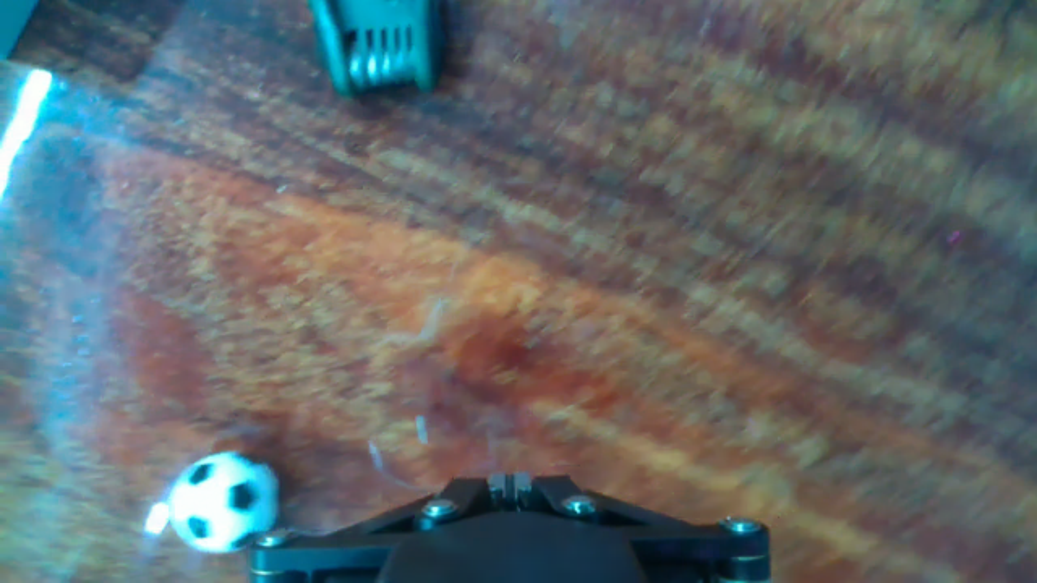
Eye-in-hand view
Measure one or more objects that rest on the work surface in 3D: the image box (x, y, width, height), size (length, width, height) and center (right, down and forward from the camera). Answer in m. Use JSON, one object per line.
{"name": "small soccer ball", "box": [169, 452, 110, 102], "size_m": [0.034, 0.031, 0.031], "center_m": [-0.105, 0.073, 0.271]}

